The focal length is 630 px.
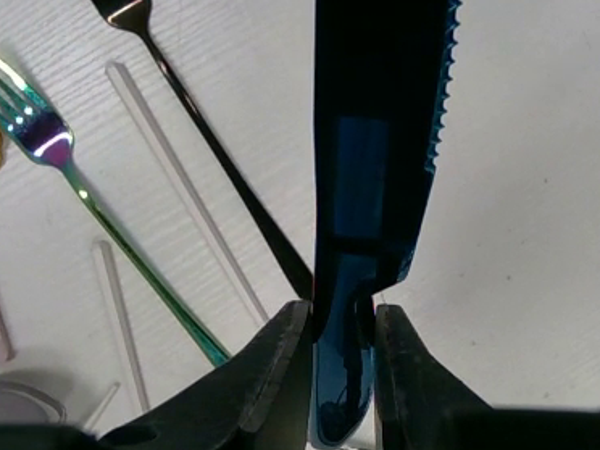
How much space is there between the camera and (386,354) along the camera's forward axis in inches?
4.21

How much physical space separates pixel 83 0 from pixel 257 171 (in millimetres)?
107

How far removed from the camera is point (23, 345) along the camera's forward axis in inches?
12.71

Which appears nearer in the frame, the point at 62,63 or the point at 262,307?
the point at 62,63

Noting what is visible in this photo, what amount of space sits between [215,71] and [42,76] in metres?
0.077

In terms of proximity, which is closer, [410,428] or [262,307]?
[410,428]

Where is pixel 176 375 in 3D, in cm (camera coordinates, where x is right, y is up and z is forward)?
(-6.2, -7.7, 32.7)

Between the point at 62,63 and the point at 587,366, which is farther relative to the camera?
the point at 587,366

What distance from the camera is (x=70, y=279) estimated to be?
317 mm

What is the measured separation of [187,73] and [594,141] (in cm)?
20.3

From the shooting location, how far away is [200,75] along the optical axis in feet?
0.983

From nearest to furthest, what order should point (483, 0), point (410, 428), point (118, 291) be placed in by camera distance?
point (410, 428), point (483, 0), point (118, 291)

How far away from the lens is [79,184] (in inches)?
12.02

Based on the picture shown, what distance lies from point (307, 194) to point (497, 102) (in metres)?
0.104

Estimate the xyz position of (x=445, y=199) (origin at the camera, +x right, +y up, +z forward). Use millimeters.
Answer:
(74, 13, 313)

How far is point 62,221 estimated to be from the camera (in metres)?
0.311

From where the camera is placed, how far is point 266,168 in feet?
1.012

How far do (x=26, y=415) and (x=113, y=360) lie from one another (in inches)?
1.81

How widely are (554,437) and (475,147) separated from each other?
29.0 cm

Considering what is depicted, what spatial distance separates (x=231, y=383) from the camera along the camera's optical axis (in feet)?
0.313

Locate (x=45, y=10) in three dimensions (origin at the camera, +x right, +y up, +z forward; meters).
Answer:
(-0.112, 0.095, 0.293)

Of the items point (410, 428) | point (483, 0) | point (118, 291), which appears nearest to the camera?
point (410, 428)

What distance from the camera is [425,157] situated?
0.104m
